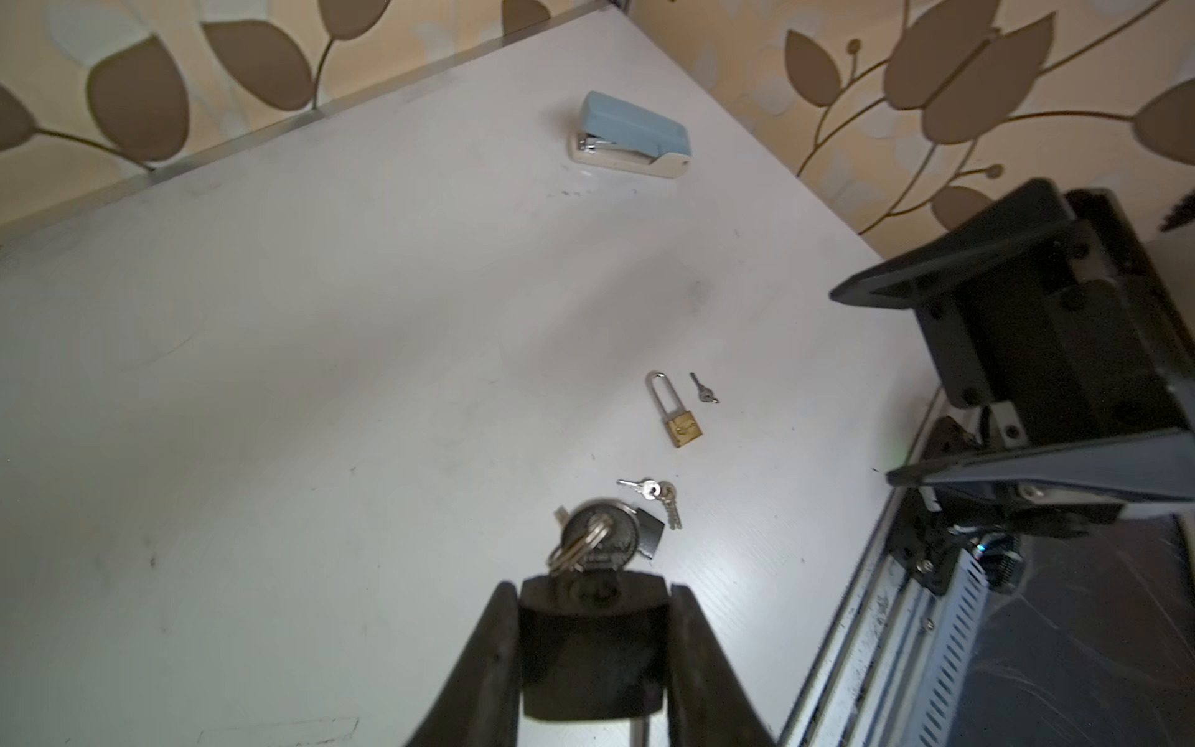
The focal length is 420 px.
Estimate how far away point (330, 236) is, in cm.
40.2
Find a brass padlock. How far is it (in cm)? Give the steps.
Position in the image: (682, 426)
Opposite edges: (654, 371), (689, 442)
Span in pixels = √((689 − 654)² + (442 − 371)²) = 79 px
Real span ≈ 7.7 cm
Distance from the camera = focal length × real span / span in pixels = 420 × 7.7 / 79 = 40.9 cm
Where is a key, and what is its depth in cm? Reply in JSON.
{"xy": [666, 499], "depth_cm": 38.6}
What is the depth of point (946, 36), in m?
0.487
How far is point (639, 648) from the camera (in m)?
0.083
